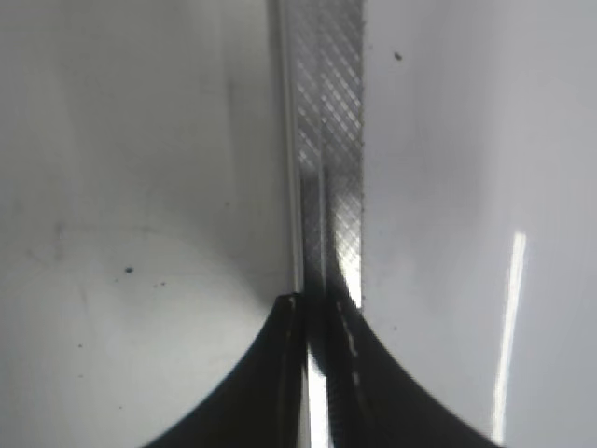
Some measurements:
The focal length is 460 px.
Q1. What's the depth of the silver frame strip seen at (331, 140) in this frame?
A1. It's roughly 10.6 centimeters from the lens.

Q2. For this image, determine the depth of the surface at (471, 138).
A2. 11.0 centimeters, roughly.

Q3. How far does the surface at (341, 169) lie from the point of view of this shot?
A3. Around 10.9 centimeters.

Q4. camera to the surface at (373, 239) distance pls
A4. 11.5 centimeters, roughly.

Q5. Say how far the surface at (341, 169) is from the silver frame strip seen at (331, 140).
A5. It comes to 0.7 centimeters.

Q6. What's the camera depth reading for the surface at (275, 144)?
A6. Somewhere near 10.9 centimeters.

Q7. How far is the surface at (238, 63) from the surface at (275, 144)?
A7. My estimate is 2.0 centimeters.

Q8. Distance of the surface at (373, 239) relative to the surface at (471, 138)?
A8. approx 3.4 centimeters

